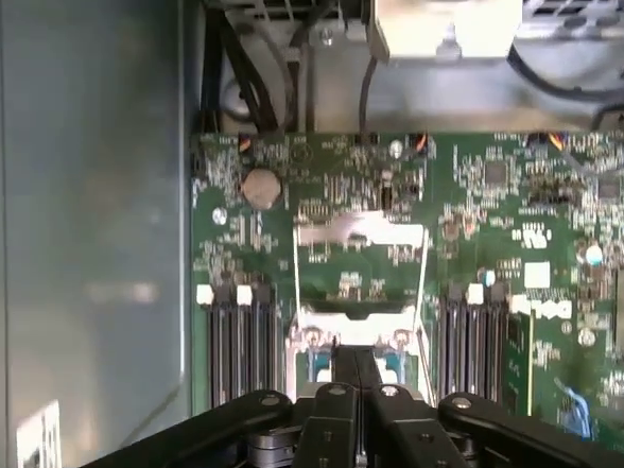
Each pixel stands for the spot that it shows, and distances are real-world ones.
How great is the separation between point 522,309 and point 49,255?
0.19 m

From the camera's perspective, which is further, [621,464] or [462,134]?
[462,134]

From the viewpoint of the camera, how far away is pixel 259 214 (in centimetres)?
22.6

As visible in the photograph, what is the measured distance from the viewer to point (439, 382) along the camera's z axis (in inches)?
8.68

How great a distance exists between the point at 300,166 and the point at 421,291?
0.302 feet

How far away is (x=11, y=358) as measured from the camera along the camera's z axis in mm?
104

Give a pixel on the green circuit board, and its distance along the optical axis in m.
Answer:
(488, 219), 0.217 m

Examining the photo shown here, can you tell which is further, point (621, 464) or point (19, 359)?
point (19, 359)

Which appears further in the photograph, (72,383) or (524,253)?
(524,253)

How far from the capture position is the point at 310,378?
222mm

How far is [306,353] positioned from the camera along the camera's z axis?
22.4 centimetres

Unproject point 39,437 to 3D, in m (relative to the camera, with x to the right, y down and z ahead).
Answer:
(-0.077, 0.058, 0.119)

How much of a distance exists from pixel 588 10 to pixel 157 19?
214mm

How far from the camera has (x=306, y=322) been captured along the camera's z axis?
0.22 meters

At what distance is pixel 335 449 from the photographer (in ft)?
0.27

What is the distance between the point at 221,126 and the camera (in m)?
0.24

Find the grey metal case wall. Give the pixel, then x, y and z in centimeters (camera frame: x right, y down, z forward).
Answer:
(85,241), at (-7.2, 0.2, 13.4)

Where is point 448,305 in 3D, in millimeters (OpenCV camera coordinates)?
(70, 37, 215)

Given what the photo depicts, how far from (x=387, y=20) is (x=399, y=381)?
17.1 cm

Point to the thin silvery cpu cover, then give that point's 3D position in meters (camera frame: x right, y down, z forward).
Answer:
[354, 231], at (0.022, -0.001, 0.217)
